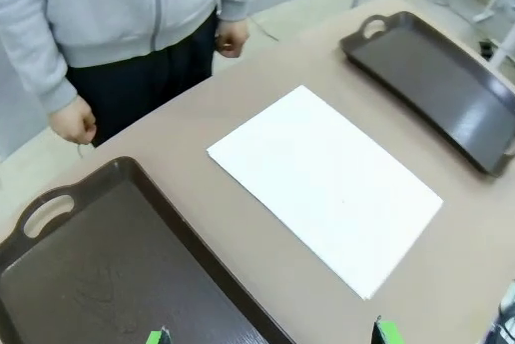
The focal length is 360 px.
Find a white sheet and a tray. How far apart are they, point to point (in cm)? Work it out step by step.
White sheet: at (352, 203), depth ≈ 50.0 cm
Tray: at (407, 56), depth ≈ 65.0 cm
Gap in the image plane ≈ 36.0 cm
Depth gap = 65.0 − 50.0 = 15.0 cm
Straight-line distance = √(gap in the image plane² + depth gap²) = √(36.0² + 15.0²) = 39.0 cm
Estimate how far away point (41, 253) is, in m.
0.422
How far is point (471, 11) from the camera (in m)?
2.507
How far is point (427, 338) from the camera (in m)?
0.430
